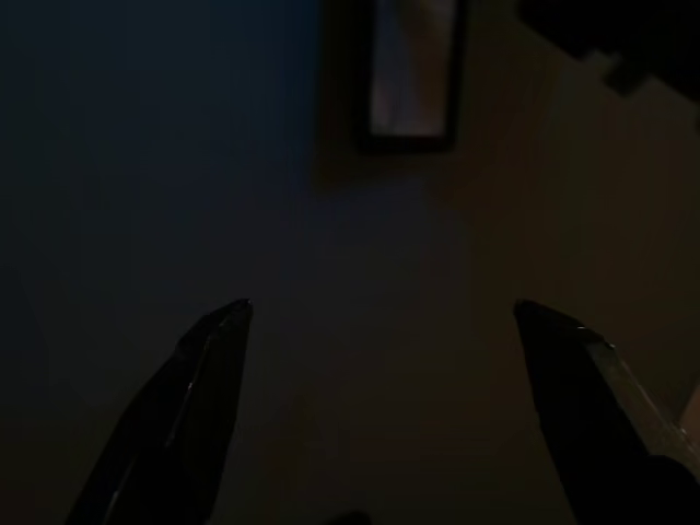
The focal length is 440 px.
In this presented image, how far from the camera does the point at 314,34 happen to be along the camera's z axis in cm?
20.9

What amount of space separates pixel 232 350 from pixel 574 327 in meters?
0.07

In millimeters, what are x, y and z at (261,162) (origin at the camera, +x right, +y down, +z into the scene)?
(-44, -52, 222)

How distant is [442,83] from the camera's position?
8.96 inches

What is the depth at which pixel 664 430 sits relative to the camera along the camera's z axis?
6.3cm

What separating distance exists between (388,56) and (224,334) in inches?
6.80

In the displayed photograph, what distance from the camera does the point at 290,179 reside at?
0.758 ft

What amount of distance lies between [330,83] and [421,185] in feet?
0.26

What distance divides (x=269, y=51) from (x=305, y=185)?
0.07 meters

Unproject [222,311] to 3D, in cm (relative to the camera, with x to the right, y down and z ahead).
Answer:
(-2.9, 1.1, 10.2)

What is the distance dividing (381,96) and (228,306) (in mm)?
154

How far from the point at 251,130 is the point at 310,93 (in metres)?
0.04

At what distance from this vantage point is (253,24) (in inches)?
7.75

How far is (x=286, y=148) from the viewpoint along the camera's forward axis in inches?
8.83

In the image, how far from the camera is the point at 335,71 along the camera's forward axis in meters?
0.22

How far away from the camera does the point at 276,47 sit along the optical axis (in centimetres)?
20.5

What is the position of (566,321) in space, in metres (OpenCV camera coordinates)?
(0.045, 0.012, 0.091)

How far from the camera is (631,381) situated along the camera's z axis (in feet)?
0.24
